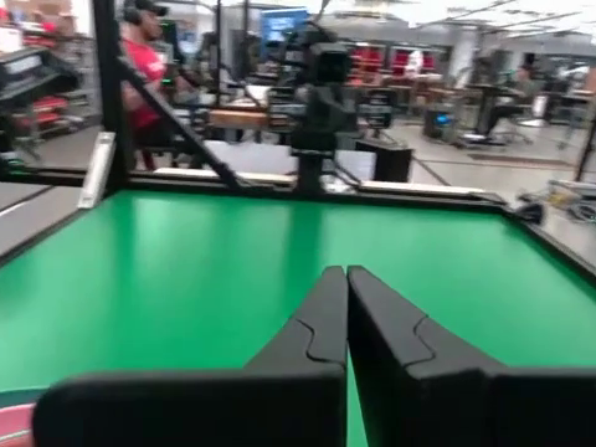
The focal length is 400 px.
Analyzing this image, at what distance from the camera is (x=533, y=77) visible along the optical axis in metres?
5.03

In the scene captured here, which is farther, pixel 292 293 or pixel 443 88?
pixel 443 88

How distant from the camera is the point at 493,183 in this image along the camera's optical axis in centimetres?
418.0

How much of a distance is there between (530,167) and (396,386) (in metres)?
5.78

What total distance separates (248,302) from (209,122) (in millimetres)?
1884

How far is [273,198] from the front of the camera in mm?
783

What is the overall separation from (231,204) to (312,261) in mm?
259

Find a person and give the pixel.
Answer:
(147, 68)

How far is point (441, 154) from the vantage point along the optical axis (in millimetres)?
5152

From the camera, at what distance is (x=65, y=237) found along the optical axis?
558 mm

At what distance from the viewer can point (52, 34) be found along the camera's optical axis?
453.0 cm

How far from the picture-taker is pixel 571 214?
3.89m

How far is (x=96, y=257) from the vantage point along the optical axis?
508 mm

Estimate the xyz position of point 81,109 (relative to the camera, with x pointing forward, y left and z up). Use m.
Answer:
(5.388, 2.923, 1.532)

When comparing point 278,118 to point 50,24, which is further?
point 50,24

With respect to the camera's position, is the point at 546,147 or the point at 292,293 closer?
the point at 292,293

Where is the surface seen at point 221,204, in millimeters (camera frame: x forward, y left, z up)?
(733, 139, 35)

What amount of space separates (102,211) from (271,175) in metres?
0.34
